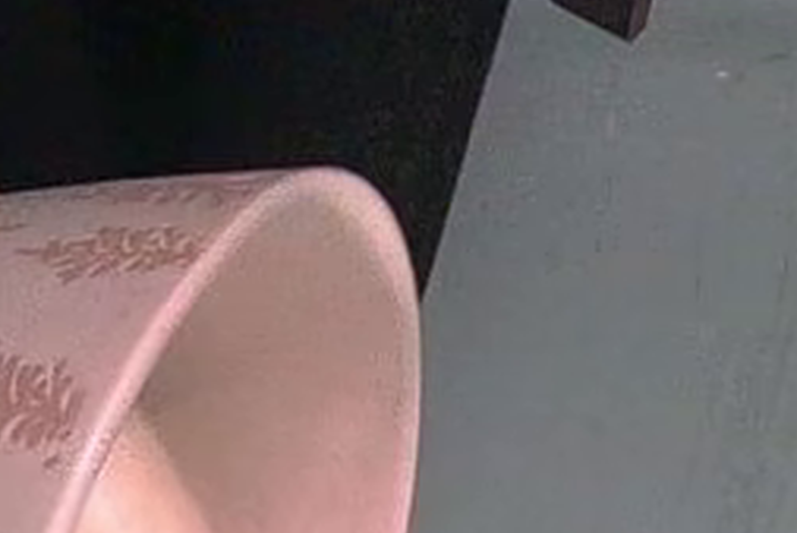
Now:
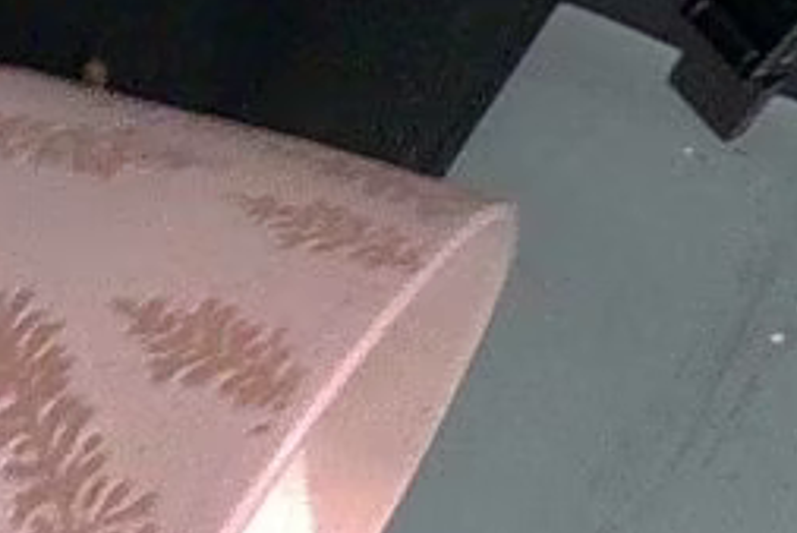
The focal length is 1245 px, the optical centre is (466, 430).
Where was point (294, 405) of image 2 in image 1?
[80, 428]
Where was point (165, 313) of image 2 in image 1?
out of view
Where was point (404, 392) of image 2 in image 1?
[358, 391]
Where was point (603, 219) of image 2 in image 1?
[656, 168]
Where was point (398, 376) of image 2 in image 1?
[345, 378]
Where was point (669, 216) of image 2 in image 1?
[720, 142]
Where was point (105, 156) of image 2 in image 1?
out of view
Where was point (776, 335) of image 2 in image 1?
out of view
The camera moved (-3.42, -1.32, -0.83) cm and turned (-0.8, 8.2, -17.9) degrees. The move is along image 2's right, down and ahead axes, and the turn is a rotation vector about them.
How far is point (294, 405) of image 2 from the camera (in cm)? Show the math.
Same point in image 1: (80, 428)
Lens distortion: small
Corrected for the turn = (80, 428) rotated by (0.8, -8.2, 17.9) degrees = (-100, 256)
Shift in x = -100 - 294 = -394 px
Pixels from centre = -100 - 466 = -566 px
Depth = (focal length × move right - pixels from centre × move ahead) / shift = (1245 × (-3.42) - (-566) × (-0.83)) / (-394) = (-4257.9 - 469.78) / (-394) = -4727.68 / (-394) = 12.0 cm
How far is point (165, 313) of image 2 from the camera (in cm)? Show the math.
Same point in image 1: out of view, so can't triangulate
Depth ≈ 12.6 cm
